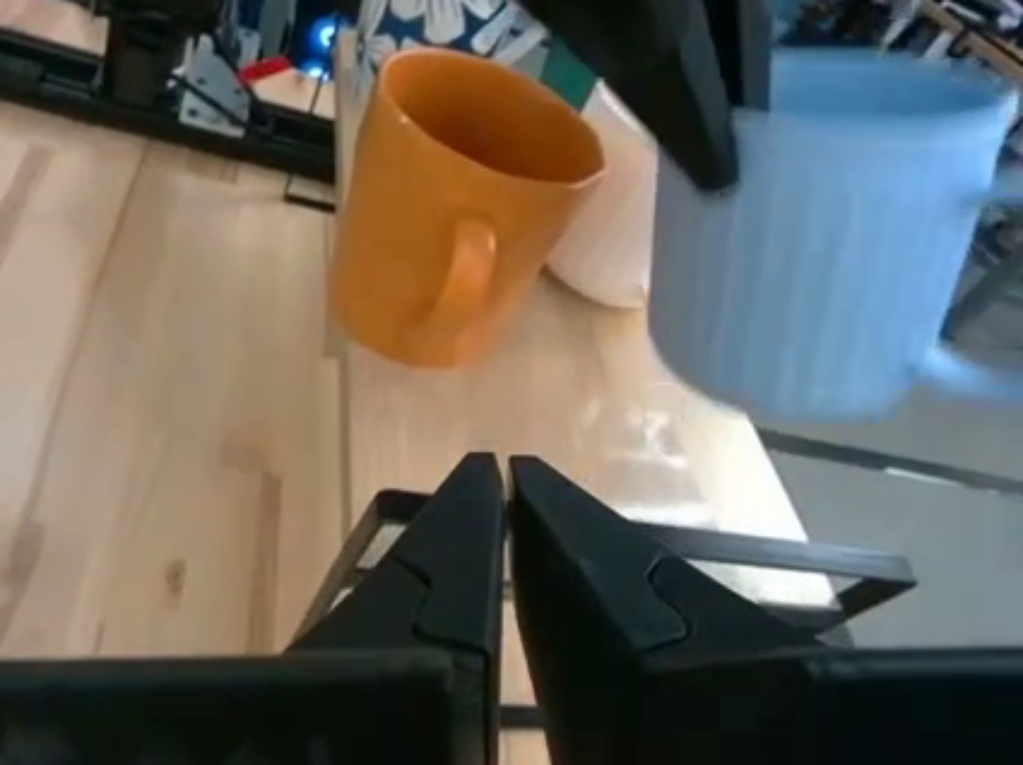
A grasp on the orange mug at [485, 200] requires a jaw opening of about 76mm.
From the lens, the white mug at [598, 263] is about 366mm away.
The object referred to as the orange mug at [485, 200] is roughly 121mm long.
